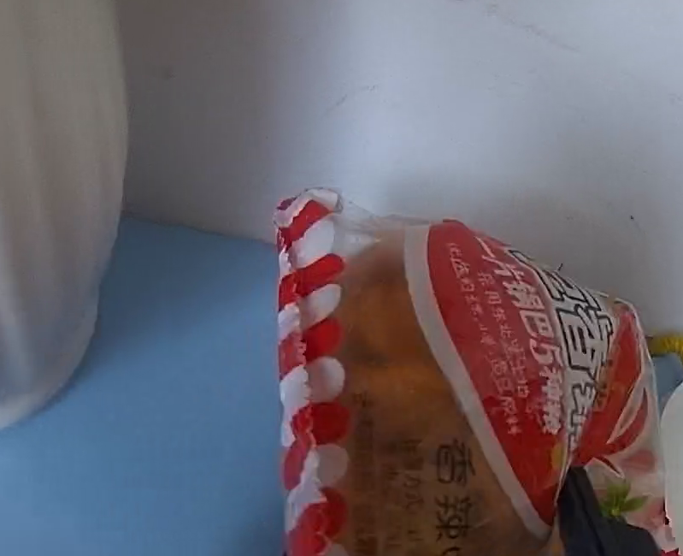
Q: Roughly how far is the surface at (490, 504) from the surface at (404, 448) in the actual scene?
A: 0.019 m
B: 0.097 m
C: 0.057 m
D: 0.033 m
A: A
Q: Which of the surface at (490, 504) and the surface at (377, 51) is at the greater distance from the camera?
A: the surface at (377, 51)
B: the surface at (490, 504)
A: A
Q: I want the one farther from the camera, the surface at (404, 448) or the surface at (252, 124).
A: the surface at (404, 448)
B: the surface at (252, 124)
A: B
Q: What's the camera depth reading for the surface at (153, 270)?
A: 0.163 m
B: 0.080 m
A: A
